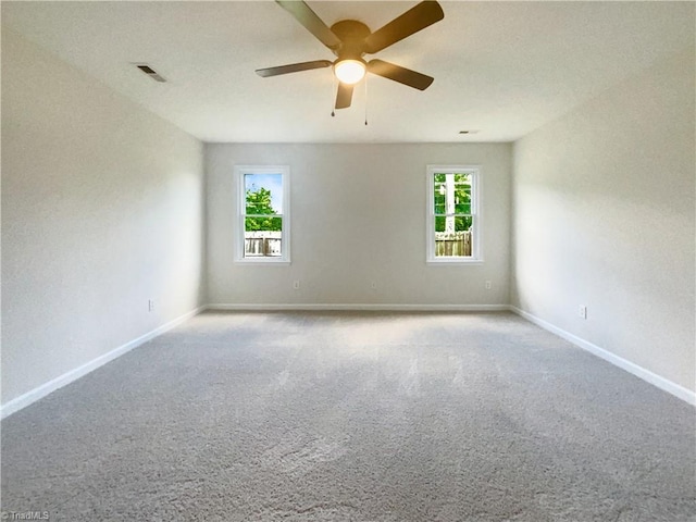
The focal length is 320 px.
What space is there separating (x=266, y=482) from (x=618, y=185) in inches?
140

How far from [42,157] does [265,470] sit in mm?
2656

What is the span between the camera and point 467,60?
8.23 feet

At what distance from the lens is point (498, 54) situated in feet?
7.99

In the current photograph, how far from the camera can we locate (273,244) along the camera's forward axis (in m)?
5.09

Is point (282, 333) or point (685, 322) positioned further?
point (282, 333)

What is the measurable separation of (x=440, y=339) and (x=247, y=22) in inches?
131

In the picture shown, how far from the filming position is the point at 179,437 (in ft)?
5.94

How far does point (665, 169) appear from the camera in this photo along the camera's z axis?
243cm

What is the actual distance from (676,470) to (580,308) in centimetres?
212

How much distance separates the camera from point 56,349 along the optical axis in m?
2.44

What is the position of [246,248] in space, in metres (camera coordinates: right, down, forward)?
(-1.63, -0.20, 5.11)

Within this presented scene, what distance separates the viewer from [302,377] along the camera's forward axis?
8.55ft

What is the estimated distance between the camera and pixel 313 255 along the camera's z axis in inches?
197

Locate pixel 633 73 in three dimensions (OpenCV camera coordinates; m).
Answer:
(2.37, -1.56, 2.64)

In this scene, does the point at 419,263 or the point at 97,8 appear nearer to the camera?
the point at 97,8

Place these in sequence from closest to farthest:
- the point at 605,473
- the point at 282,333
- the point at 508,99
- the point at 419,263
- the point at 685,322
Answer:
1. the point at 605,473
2. the point at 685,322
3. the point at 508,99
4. the point at 282,333
5. the point at 419,263

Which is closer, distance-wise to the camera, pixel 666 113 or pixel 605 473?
pixel 605 473

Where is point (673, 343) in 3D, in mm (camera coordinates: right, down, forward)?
(2433, 613, 2381)

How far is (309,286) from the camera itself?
5.03 metres

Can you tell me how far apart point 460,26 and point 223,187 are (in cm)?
395

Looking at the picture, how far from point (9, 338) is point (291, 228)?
3350mm

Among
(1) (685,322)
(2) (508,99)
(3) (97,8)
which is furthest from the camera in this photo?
(2) (508,99)
